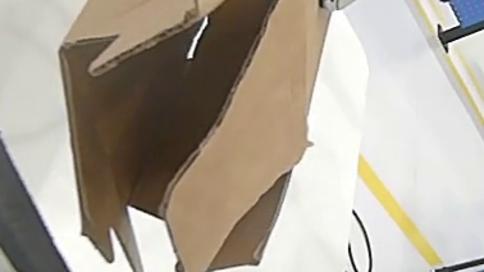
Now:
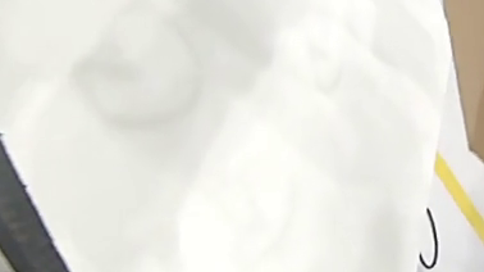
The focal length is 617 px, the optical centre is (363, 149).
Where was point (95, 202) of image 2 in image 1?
hidden
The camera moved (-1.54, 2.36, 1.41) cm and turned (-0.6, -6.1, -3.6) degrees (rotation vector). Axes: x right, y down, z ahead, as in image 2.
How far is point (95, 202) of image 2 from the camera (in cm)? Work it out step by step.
Same point in image 1: hidden, so can't triangulate
Estimated depth ~ 26.5 cm
